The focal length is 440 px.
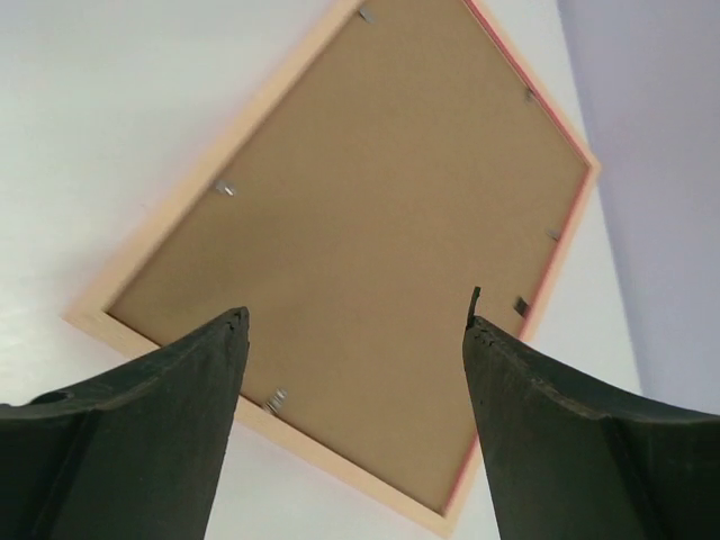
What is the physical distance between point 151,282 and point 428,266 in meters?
0.22

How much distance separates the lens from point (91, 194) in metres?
0.26

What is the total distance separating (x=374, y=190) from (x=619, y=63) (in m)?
0.34

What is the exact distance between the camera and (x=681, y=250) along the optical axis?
0.48 metres

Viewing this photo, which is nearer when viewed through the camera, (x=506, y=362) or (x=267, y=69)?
(x=506, y=362)

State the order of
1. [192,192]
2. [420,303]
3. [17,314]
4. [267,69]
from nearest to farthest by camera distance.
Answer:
[17,314] → [192,192] → [267,69] → [420,303]

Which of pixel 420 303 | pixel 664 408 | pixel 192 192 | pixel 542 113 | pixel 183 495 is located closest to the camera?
pixel 664 408

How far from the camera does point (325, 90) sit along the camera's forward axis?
0.34 metres

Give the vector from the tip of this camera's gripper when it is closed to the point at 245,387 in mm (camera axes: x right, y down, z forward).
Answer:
(-74, 60, 141)

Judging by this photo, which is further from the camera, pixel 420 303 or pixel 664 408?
pixel 420 303

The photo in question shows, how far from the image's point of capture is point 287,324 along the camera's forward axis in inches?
12.13

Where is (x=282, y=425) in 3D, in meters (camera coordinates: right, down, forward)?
(-0.054, 0.107, 0.301)

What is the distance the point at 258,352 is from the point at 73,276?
0.387 feet

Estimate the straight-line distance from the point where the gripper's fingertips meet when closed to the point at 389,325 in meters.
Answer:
0.21

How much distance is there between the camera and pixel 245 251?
296 millimetres

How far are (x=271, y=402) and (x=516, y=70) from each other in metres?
0.42

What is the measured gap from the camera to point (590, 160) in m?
0.52

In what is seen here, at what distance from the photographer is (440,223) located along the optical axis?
1.276ft

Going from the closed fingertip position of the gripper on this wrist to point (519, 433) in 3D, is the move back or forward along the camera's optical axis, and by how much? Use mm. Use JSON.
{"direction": "back", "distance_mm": 53}

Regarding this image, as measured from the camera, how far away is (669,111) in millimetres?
453

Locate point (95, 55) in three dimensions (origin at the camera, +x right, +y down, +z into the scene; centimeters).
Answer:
(-16.0, -12.8, 26.1)

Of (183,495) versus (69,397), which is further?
(183,495)

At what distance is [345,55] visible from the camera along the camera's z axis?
1.136 ft

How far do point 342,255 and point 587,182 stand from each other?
1.152 feet

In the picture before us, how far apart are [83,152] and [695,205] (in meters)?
0.55

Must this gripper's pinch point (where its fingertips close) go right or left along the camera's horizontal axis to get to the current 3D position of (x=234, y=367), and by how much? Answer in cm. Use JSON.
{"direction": "left", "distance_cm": 3.6}

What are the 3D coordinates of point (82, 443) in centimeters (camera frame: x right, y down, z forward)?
(-4.0, 2.5, 6.2)
